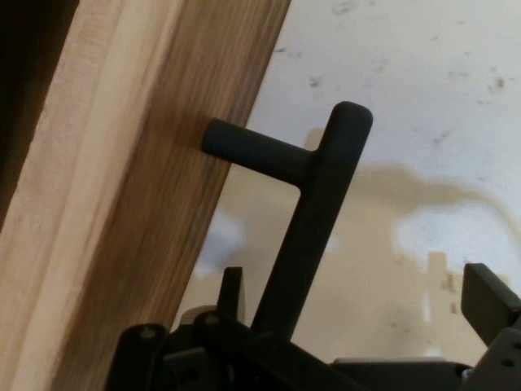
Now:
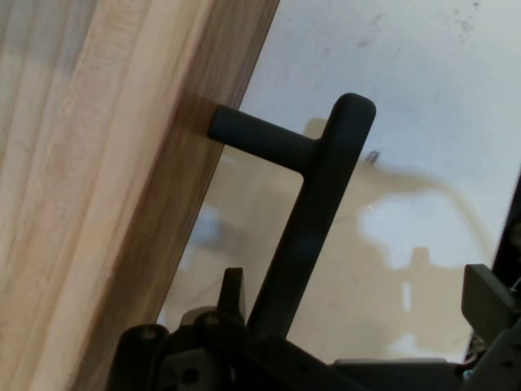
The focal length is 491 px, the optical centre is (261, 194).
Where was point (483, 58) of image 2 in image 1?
out of view
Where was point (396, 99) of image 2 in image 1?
out of view
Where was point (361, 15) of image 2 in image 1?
out of view
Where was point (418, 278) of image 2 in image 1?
out of view
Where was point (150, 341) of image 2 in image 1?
on the gripper
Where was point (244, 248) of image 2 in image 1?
out of view
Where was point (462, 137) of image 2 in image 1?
out of view
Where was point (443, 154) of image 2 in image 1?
out of view
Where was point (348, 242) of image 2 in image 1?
out of view
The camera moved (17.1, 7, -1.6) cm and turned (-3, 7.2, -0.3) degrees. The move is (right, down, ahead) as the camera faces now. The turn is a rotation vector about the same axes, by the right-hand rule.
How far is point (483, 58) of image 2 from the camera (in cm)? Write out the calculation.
Match in image 1: out of view, so can't triangulate
Depth ≈ 24.3 cm
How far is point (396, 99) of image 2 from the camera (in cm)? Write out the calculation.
Match in image 1: out of view, so can't triangulate
Depth ≈ 24.6 cm
